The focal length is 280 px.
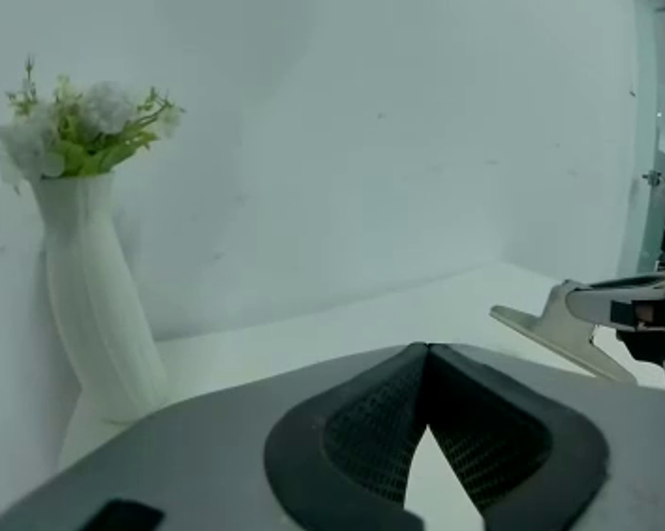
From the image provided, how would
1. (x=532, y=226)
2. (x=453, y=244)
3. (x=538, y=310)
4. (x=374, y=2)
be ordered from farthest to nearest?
(x=532, y=226), (x=453, y=244), (x=538, y=310), (x=374, y=2)

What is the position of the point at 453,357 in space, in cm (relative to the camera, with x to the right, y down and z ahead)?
(4.1, 3.5, 9.5)

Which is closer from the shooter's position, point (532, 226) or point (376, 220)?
point (376, 220)

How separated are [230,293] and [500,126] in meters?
0.614

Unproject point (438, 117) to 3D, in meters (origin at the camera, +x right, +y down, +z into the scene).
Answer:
(0.182, -0.269, 0.441)

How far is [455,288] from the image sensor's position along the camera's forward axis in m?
0.527

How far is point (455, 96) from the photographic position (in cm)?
43.5

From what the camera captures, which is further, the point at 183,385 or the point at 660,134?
the point at 660,134

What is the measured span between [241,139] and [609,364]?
20.17 inches

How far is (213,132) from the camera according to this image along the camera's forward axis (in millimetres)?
360

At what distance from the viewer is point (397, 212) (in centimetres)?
48.4

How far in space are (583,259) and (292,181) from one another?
106.6 cm

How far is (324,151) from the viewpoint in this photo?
1.350 feet

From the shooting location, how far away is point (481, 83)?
0.440m

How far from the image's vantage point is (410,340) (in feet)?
1.314

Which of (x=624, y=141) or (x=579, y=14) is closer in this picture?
(x=579, y=14)

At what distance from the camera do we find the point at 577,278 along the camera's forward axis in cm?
82.1

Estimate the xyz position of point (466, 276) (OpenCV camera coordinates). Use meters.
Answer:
(0.280, 0.032, 0.561)

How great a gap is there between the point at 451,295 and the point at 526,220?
0.340 metres

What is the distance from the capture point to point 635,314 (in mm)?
142

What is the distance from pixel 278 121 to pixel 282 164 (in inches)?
2.43

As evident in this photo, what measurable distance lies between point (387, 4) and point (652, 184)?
1.526 meters

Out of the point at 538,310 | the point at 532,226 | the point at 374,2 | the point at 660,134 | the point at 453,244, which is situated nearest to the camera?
the point at 374,2
